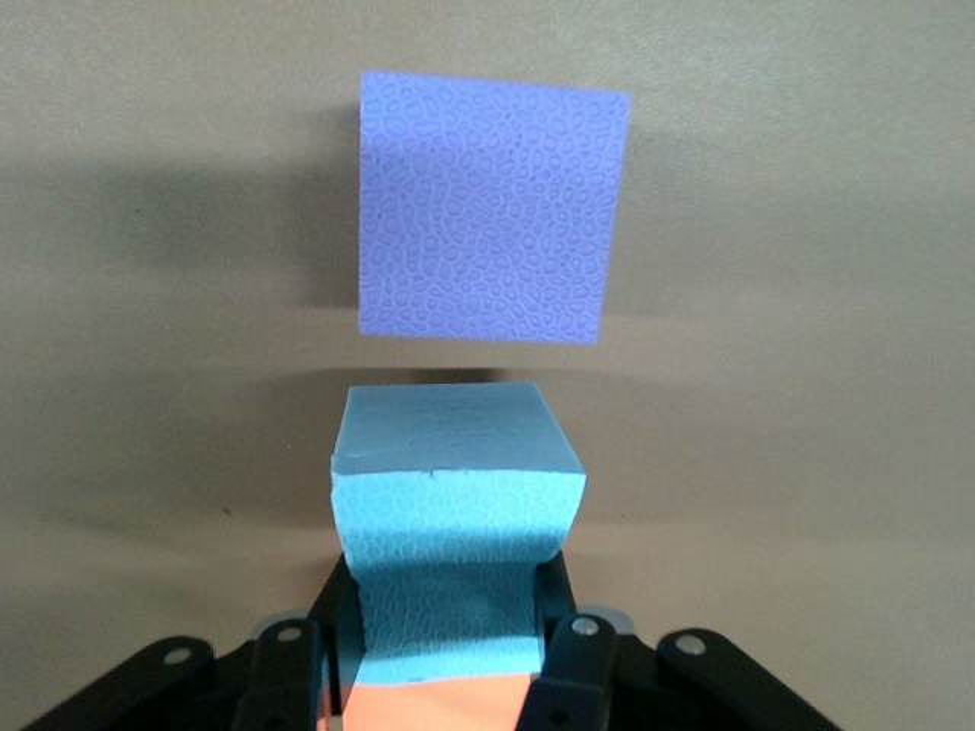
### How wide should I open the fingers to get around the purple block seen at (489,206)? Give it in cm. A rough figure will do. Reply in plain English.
The span of the purple block seen at (489,206) from edge to edge is 6 centimetres.

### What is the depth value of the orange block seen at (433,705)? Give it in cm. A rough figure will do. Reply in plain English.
Relative to the camera, the orange block seen at (433,705) sits at a depth of 20 centimetres.

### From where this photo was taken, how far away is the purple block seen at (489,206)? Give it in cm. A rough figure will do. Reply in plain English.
Seen from the camera, the purple block seen at (489,206) lies at a depth of 13 centimetres.

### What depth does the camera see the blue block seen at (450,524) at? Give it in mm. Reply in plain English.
The blue block seen at (450,524) lies at roughly 138 millimetres from the camera.

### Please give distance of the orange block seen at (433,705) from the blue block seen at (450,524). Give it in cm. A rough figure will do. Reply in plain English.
The orange block seen at (433,705) and the blue block seen at (450,524) sit about 10 centimetres from each other.

